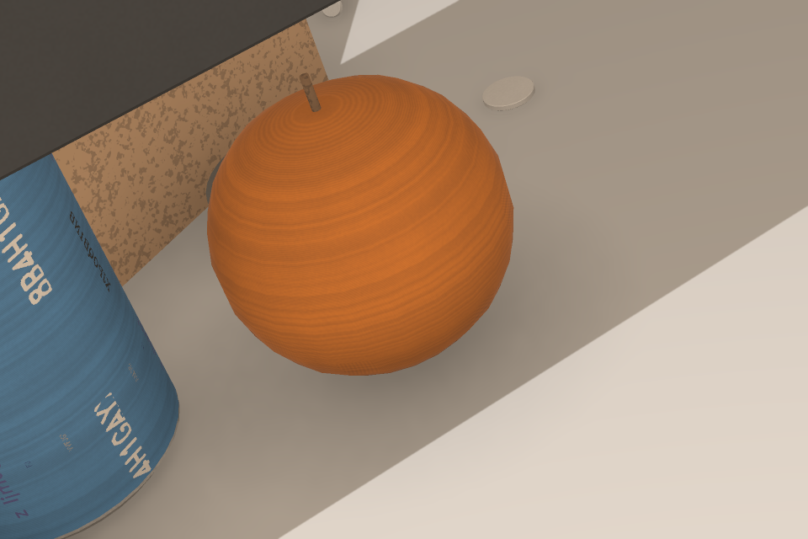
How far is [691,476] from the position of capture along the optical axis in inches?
13.27

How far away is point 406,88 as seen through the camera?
1.226 feet

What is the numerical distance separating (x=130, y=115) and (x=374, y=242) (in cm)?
14.3

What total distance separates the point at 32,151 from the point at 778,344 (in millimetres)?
205

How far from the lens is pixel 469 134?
1.212 feet

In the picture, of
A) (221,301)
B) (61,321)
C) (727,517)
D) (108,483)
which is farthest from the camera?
(221,301)

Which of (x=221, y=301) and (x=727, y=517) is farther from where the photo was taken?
(x=221, y=301)

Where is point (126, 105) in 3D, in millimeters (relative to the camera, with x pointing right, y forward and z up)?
(-47, 239, 27)

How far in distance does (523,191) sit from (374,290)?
0.109m

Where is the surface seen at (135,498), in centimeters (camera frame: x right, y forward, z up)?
(-7.3, 38.7, -6.2)

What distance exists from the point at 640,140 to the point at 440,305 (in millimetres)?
122

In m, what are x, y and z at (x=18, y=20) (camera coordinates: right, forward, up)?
(-0.061, 0.224, 0.039)

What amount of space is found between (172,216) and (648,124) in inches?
6.32

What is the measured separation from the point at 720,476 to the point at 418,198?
98mm

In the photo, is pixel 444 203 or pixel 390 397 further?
pixel 390 397

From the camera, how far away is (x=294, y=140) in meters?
0.359

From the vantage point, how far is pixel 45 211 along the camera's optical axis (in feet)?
1.134

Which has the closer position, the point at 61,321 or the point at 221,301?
the point at 61,321

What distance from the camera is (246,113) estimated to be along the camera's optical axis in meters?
0.498

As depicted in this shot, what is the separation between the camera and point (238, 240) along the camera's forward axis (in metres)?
0.361

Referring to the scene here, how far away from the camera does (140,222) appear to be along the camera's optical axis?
470mm

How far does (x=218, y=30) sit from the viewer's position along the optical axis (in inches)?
9.51

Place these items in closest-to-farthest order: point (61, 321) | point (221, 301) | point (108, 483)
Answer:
point (61, 321) < point (108, 483) < point (221, 301)
